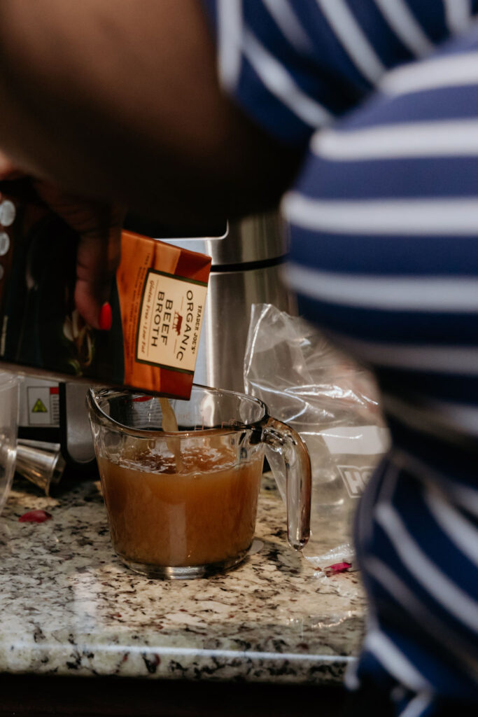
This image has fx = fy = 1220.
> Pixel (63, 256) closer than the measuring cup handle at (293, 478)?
Yes.
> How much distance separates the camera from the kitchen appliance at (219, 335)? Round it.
119 centimetres.
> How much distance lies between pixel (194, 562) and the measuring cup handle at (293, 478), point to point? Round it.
11 centimetres.
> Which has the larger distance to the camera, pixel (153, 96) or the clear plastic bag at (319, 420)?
The clear plastic bag at (319, 420).
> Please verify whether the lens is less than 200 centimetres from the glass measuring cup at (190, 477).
Yes.
